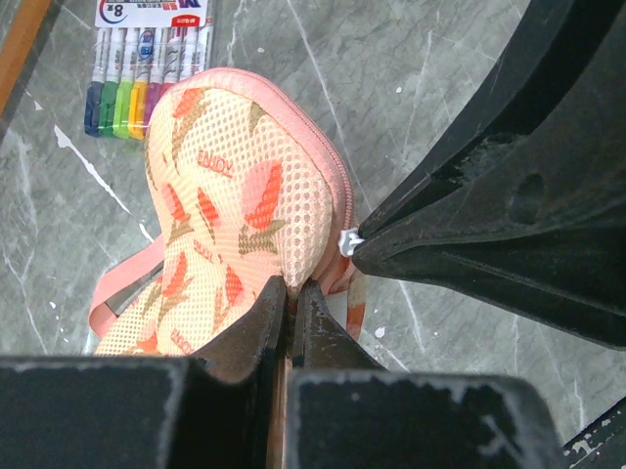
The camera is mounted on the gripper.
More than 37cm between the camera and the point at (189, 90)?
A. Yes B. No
B.
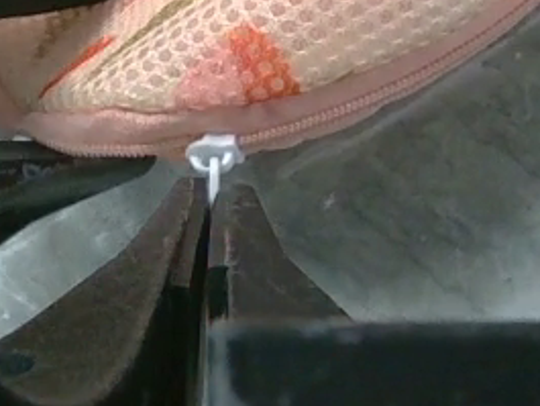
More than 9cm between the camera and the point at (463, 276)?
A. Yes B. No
A.
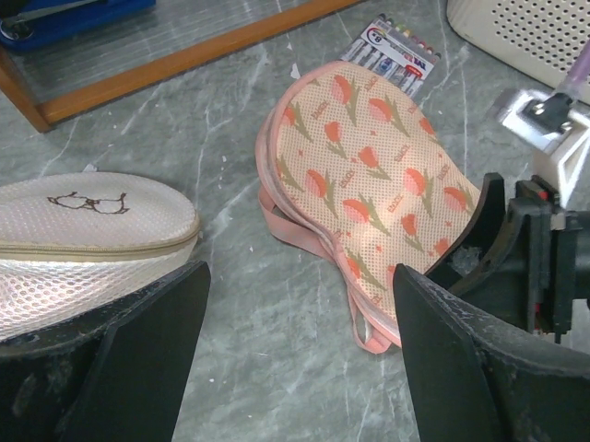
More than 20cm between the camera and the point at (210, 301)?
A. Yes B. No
A.
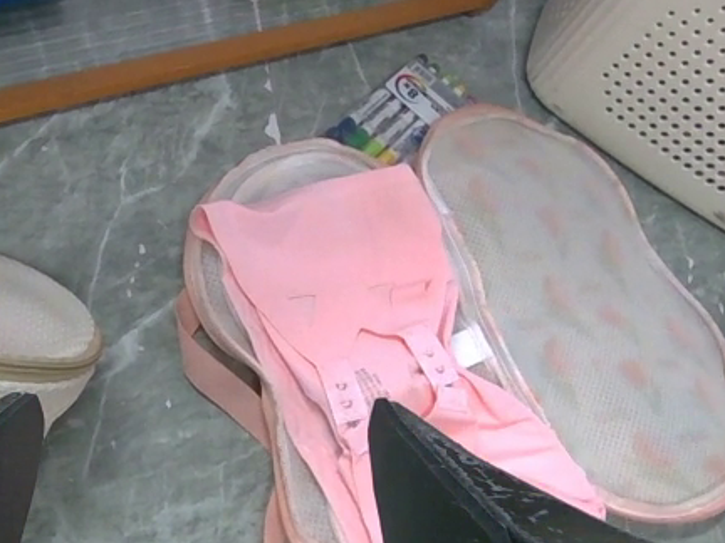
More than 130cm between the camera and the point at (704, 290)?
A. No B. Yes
A.
